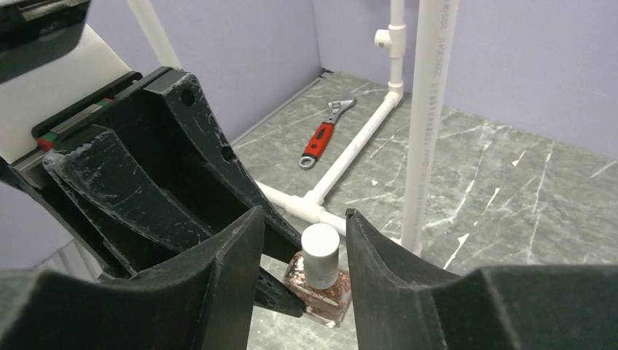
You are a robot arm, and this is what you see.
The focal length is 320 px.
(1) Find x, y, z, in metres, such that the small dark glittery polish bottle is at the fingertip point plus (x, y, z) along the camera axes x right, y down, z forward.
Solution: (0.007, 0.029, -0.009)
